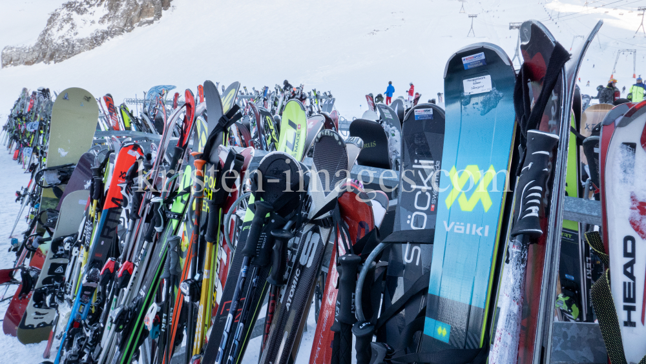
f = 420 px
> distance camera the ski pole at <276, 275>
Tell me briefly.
I'd say 145 centimeters.
